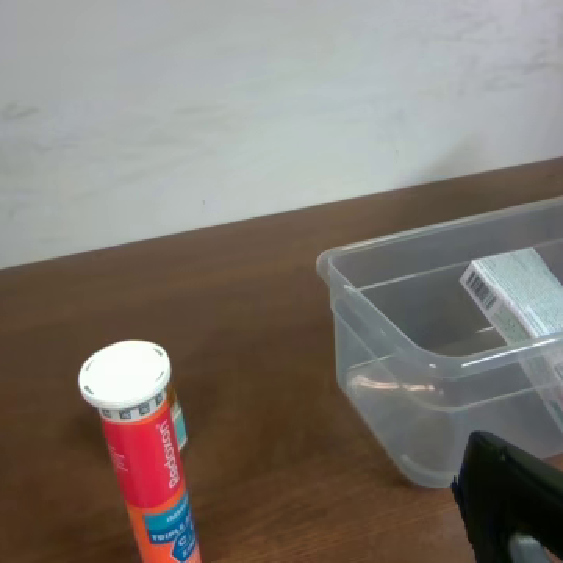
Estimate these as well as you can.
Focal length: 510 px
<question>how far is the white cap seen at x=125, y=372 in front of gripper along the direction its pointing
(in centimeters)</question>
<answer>8.0 centimeters</answer>
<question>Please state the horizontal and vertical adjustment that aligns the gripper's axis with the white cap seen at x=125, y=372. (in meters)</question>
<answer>0.033 meters left, 0.038 meters down</answer>
